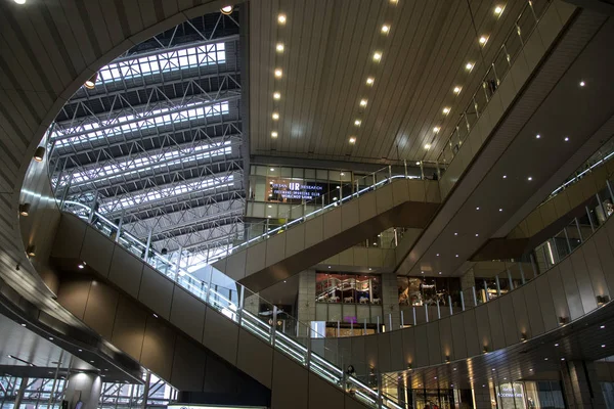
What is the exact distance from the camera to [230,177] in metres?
38.5

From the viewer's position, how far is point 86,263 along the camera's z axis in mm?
11312

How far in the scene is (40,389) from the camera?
90.8 ft

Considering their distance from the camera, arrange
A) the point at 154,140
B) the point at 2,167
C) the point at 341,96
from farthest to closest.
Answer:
the point at 154,140
the point at 341,96
the point at 2,167

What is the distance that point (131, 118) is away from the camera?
28.2 m

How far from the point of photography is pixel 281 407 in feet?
35.9

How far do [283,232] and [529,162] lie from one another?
9.84 meters

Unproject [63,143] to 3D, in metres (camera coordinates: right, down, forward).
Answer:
(-16.85, -4.22, 29.20)

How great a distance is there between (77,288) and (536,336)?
550 inches

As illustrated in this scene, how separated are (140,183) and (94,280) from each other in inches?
1023

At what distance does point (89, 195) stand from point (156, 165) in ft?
66.8

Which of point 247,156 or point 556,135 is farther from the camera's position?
point 247,156

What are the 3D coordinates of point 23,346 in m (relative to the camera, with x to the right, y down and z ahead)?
(-12.45, 6.21, 18.47)

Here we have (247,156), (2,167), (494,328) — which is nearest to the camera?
(2,167)

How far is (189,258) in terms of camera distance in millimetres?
12891

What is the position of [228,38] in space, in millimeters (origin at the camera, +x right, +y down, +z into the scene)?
(-4071, -8647, 21906)

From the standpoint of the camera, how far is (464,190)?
1653cm

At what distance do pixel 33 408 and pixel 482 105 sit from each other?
3124 cm

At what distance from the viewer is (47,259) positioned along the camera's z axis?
10.9m

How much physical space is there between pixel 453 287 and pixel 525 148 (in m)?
15.5

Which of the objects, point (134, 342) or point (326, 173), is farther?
point (326, 173)

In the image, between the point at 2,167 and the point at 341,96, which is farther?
the point at 341,96

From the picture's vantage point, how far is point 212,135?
3191cm
